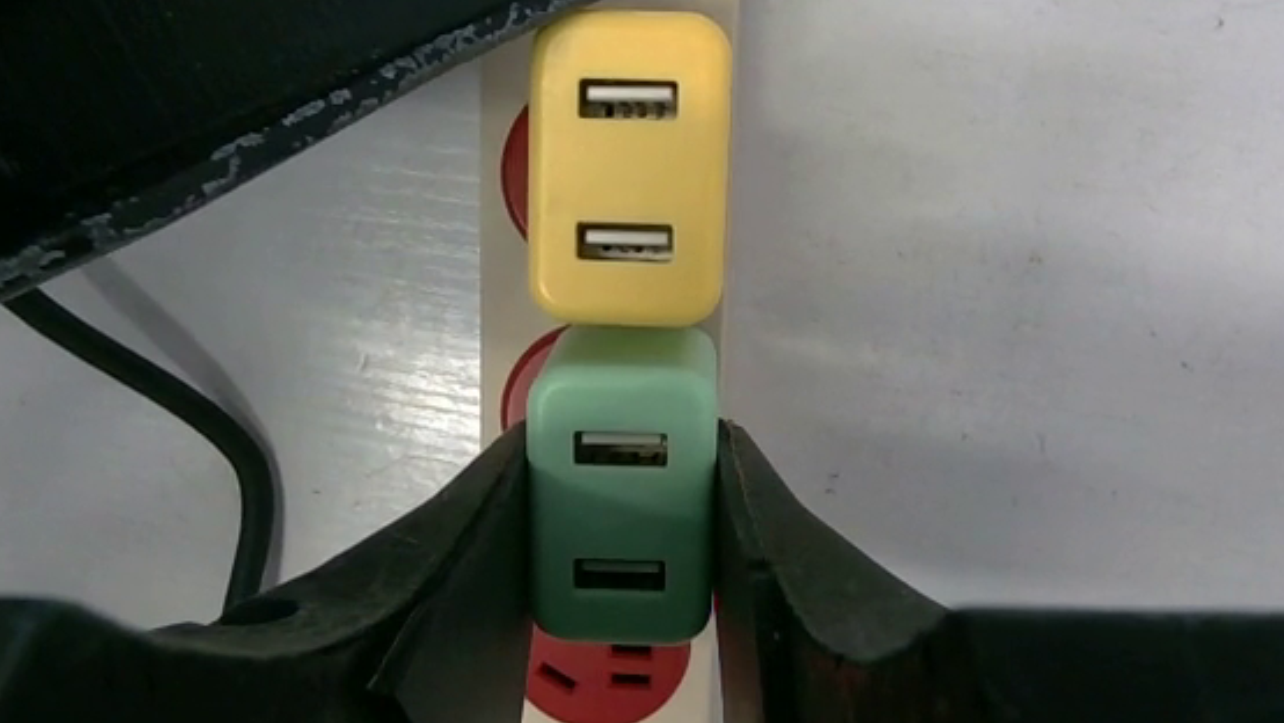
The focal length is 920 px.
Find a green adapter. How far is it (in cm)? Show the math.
Location: (622, 409)
Endpoints: (531, 485), (712, 485)
Size in the image = 712 - 531 = 181 px
Physical size ≈ 2.3 cm
Distance = focal length × physical size / size in the image = 920 × 2.3 / 181 = 11.7 cm
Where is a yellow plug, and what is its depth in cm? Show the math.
Location: (631, 86)
Endpoints: (624, 323), (632, 12)
Size in the image = √((632 - 624)² + (323 - 12)²) = 311 px
Physical size ≈ 3.6 cm
Distance = focal length × physical size / size in the image = 920 × 3.6 / 311 = 10.6 cm
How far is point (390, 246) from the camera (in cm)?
18.9
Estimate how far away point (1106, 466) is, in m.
0.189
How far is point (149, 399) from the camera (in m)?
0.199
